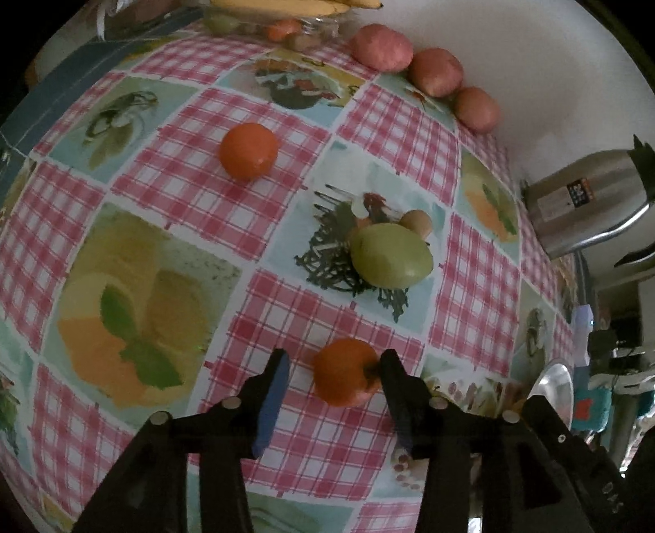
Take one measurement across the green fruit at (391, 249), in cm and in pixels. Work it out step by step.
Actual span ≈ 3.7 cm
Opposite edges: (391, 223), (391, 288)
Span in the image = 288 - 223 = 65 px
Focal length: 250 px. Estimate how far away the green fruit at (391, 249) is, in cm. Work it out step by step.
Distance from the camera = focal length · actual span / span in the image = 250 · 3.7 / 65 = 14.2 cm
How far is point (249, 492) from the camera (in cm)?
10.6
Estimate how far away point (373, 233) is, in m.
0.132
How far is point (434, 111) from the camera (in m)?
0.240
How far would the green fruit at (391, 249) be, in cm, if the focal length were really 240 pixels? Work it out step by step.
Distance from the camera = focal length · actual span / span in the image = 240 · 3.7 / 65 = 13.7 cm
